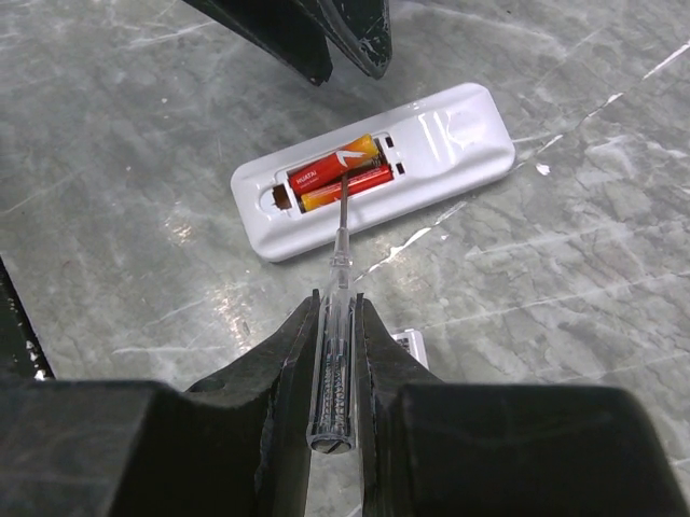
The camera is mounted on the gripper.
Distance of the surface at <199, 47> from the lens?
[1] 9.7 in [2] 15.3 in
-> 1
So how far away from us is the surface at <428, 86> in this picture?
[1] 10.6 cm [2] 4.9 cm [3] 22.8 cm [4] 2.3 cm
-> 3
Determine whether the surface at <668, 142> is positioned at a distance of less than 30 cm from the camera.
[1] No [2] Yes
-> 2
